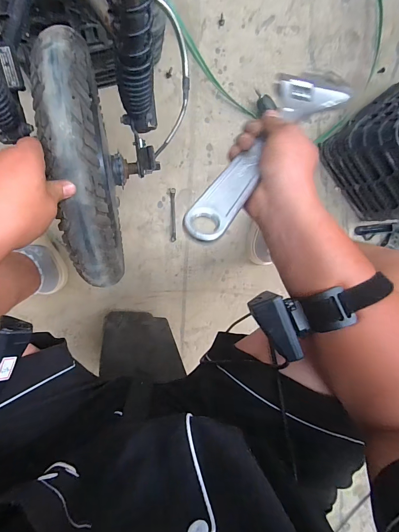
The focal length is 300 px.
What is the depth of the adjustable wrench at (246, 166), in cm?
34.1
